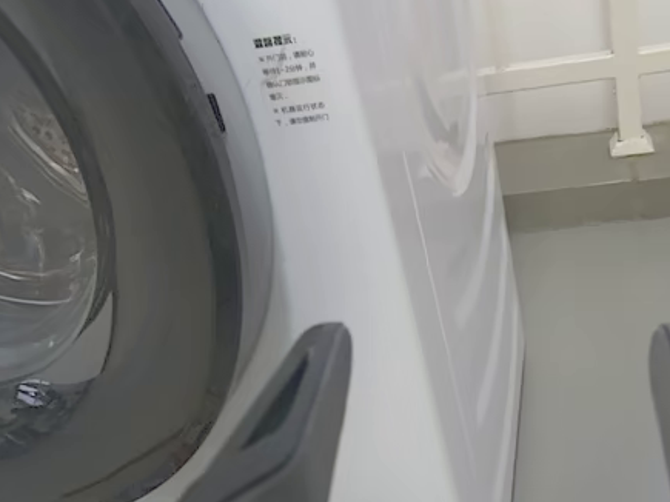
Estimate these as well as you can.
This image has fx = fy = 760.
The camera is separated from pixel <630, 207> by 110.5 centimeters.
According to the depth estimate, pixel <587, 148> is 121.1 centimeters from the camera.
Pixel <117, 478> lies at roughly 49.9 centimeters from the camera.
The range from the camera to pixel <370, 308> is 43.7 centimeters.
